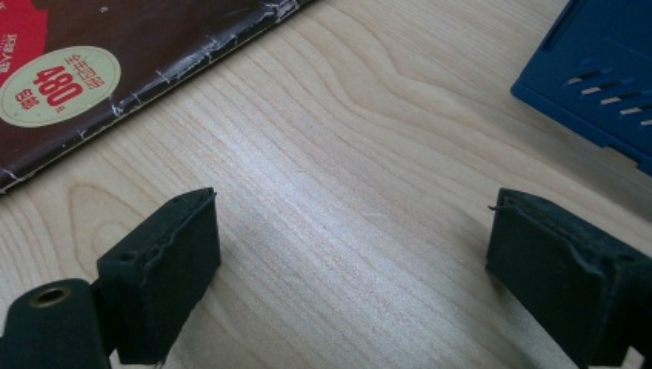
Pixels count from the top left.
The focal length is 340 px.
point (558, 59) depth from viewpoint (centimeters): 11
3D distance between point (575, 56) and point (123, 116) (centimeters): 16
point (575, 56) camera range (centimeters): 11
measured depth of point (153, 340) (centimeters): 6
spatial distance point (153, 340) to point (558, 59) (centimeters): 14
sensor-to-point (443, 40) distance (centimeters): 15
